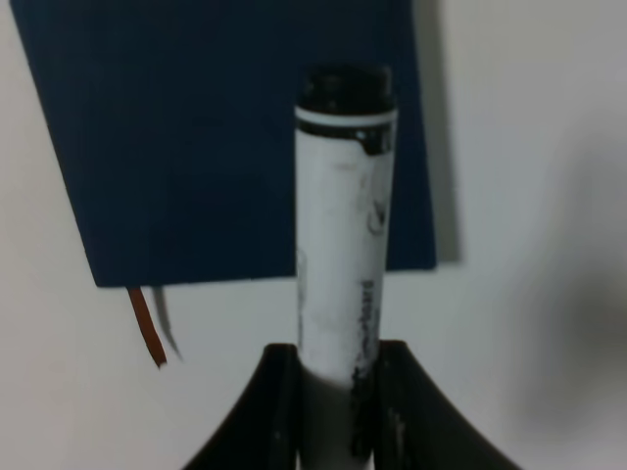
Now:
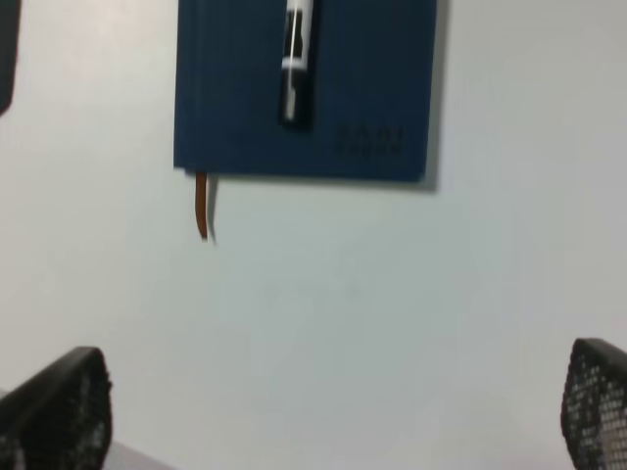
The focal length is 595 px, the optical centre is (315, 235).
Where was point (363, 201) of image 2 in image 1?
hidden
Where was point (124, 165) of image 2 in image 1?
[41, 282]
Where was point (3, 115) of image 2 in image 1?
out of view
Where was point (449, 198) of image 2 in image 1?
[480, 270]
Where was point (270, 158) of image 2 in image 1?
[216, 264]
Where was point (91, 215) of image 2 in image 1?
[24, 344]
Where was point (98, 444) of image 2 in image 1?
on the gripper
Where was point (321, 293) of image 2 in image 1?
hidden
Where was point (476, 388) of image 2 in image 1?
out of view
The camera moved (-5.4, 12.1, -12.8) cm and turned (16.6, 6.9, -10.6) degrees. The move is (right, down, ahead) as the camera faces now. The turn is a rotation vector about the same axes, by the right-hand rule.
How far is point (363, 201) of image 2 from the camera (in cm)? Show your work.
Same point in image 1: hidden, so can't triangulate
Depth by eye: about 37.9 cm
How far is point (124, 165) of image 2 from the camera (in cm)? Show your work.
Same point in image 1: (41, 282)
Lens distortion: small
Without the rotation = (41, 282) rotated by (-16.6, -6.9, 10.6) degrees = (-92, 407)
Shift in y = 407 - 165 = 242 px
Pixels from centre = 407 - 235 = 172 px
Depth = (focal length * move down - pixels from centre * move ahead) / shift = (595 * 12.1 - 172 * (-12.8)) / 242 = (7199.5 - (-2201.6)) / 242 = 9401.1 / 242 = 38.8 cm
